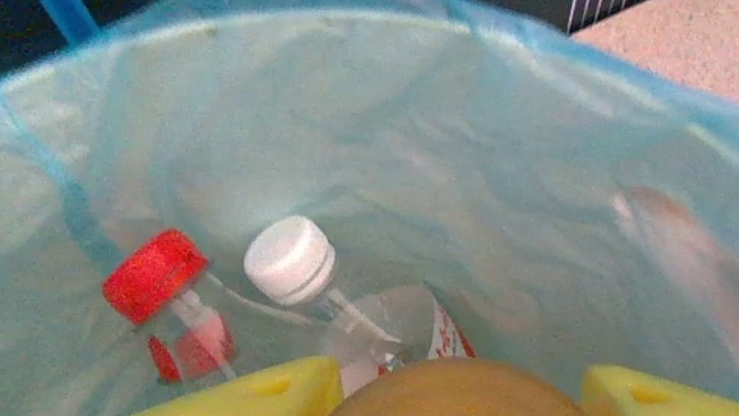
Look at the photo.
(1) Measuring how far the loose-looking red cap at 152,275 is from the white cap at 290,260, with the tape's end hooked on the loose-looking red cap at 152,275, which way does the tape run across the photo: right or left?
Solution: right
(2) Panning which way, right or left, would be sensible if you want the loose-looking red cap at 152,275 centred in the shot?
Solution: left
